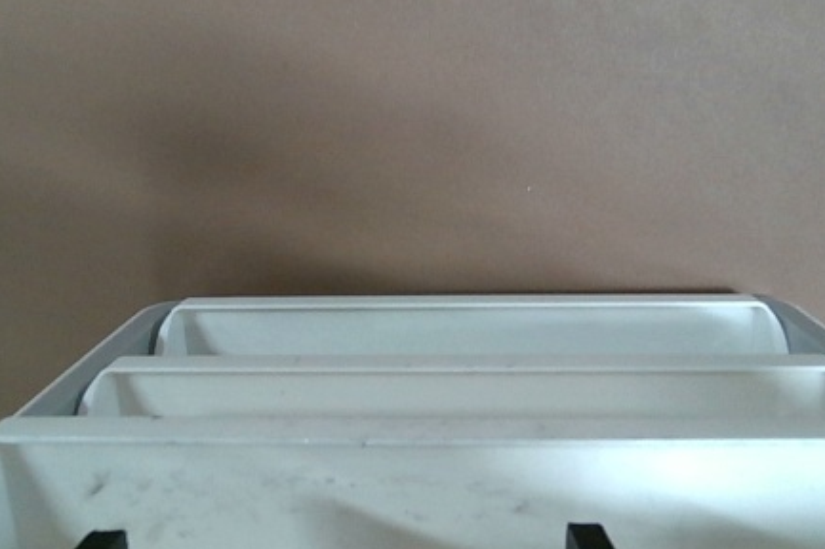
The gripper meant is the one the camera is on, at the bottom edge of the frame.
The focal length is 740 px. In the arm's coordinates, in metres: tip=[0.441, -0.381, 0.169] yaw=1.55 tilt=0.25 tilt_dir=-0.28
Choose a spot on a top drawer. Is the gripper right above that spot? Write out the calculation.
Top drawer: at (450, 513)
Spot straight below the gripper: (352, 543)
Error right in the image ~ 0.022 m
Error up in the image ~ -0.009 m, after correcting for the viewing angle (in raw pixels, the point is above the landing spot)
Image right, in the arm's axes = (cos(yaw), sin(yaw)) = (cos(1.55), sin(1.55)) = (0.021, 1.000)
Image up, in the arm's axes = (-sin(yaw), cos(yaw)) = (-1.000, 0.021)
Move = error right * image right + error up * image up = 0.022 * (0.021, 1.000) + (-0.009) * (-1.000, 0.021) = (0.009, 0.022) m
New position = tip + move = (0.441, -0.381) + (0.009, 0.022) = (0.450, -0.359) m
Length of the move = sqrt(0.009**2 + 0.022**2) = 0.024 m
Lined up (within 0.02 m)? 0.024 >= 0.02, so no
